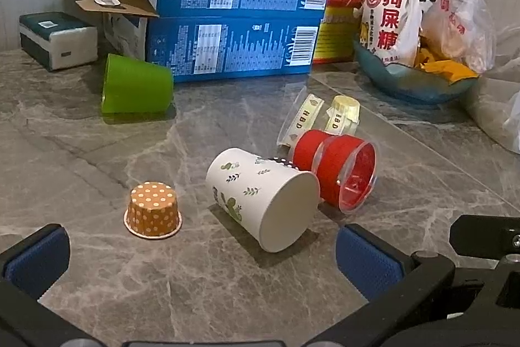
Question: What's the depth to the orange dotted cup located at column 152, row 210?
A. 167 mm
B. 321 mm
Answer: B

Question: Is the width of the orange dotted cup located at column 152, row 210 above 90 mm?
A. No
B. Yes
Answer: A

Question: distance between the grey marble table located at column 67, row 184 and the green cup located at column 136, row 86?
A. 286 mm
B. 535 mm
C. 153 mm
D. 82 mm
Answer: C

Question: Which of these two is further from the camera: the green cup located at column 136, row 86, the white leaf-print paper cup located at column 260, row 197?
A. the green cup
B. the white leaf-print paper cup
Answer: A

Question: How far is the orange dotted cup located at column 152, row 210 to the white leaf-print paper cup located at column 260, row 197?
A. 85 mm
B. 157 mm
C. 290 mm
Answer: A

